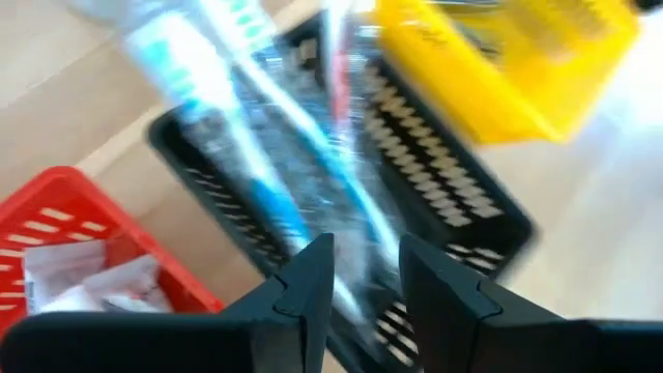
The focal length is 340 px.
Prompt: Rotate the picture 90 degrees anticlockwise: which edge, bottom or top, is the black basket at (459,211) now closer to?
Response: top

Prompt: Should a centred tool travel towards or away from the left side of the frame to grab the yellow basket at (491,97)?
Response: away from

